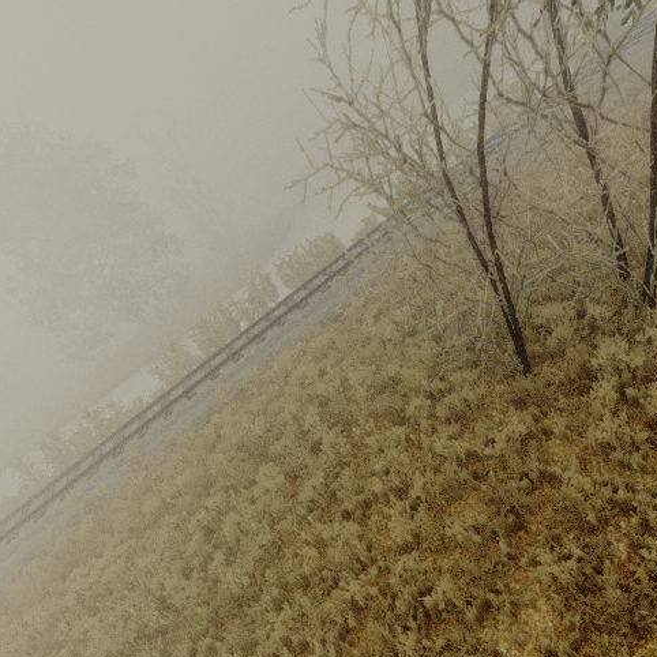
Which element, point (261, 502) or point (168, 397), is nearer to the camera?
point (261, 502)

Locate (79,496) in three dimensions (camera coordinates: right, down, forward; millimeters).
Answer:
(-7154, 4838, 11721)

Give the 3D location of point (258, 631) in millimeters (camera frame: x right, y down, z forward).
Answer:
(-950, 4086, 5470)

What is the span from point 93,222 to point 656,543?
33567 millimetres

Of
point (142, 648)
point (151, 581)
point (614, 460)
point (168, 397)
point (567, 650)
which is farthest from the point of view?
point (168, 397)

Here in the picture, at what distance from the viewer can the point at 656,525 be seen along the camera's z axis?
429 centimetres

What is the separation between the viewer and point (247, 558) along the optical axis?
6510mm

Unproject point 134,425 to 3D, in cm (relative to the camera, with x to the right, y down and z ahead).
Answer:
(-705, 355, 1511)

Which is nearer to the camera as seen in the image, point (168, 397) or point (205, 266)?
point (168, 397)

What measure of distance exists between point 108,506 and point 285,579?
26.7 feet

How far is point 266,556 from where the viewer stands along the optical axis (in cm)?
662

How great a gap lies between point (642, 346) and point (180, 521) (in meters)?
8.96

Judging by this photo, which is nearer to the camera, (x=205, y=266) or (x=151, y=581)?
(x=151, y=581)

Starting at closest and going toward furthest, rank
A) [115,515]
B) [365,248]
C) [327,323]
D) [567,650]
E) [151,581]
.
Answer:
[567,650] < [151,581] < [115,515] < [327,323] < [365,248]

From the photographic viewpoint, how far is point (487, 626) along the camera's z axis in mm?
4417

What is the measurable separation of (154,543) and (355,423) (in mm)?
4929

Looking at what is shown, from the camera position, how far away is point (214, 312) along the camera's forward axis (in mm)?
19734

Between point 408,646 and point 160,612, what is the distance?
506 cm

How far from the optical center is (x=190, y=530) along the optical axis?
8.10 m

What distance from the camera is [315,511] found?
7.01 metres

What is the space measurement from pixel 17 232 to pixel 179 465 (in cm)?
2690

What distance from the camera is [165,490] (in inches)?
405

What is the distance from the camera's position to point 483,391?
22.4 ft
